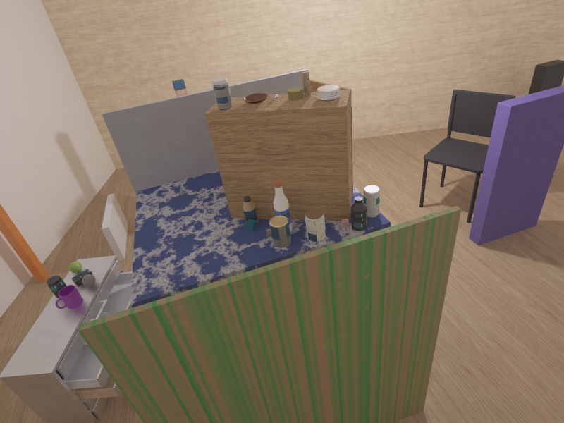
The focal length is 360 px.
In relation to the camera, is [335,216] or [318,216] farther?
[335,216]

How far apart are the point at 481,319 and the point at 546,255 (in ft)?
2.53

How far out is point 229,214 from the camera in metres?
1.65

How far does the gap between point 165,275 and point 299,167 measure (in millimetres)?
661

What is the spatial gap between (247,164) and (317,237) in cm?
40.2

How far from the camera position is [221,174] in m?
1.50

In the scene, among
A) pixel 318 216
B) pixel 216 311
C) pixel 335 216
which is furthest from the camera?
pixel 335 216

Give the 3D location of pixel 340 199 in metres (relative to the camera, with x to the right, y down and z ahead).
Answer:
(0.234, -0.047, 1.441)

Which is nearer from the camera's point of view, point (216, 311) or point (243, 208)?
point (216, 311)

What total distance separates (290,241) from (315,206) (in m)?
0.19

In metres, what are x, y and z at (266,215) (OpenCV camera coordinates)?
(-0.070, 0.017, 1.571)

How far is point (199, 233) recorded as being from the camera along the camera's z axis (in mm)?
1559

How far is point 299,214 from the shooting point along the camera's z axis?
152.8 centimetres

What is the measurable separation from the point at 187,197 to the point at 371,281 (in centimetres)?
109.4

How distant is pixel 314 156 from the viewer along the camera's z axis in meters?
1.35

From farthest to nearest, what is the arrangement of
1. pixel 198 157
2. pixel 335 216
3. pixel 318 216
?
pixel 198 157
pixel 335 216
pixel 318 216

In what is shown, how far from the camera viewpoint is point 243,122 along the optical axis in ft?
4.38

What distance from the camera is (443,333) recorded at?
6.540 feet

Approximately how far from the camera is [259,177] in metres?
1.46

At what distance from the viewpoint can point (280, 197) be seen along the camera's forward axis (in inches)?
54.64

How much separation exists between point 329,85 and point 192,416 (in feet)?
4.03

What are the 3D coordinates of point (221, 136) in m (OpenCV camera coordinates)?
(-0.234, -0.291, 1.389)
